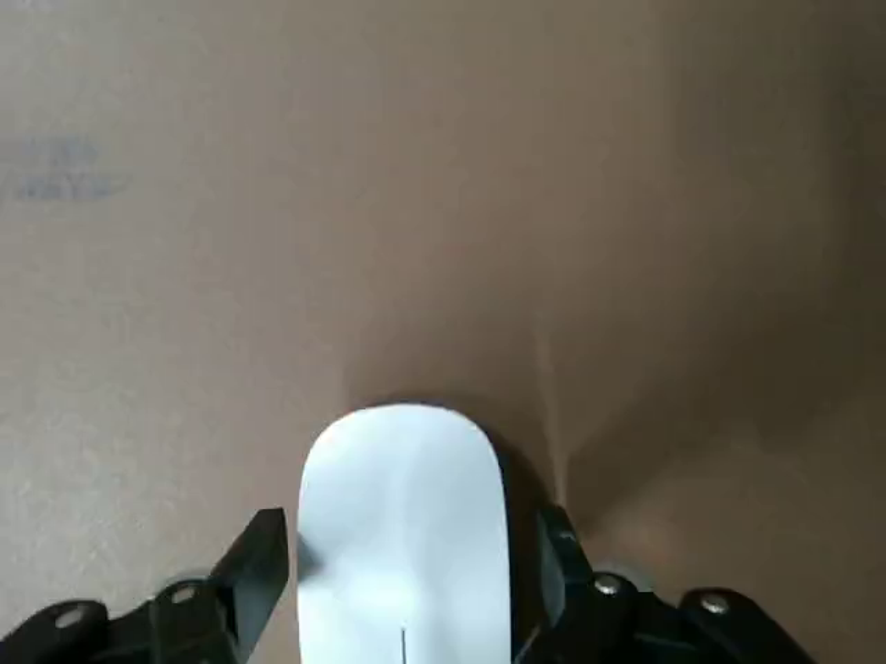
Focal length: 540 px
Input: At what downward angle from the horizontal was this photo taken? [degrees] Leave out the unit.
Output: 88
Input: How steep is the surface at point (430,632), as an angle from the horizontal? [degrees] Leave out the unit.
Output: 3
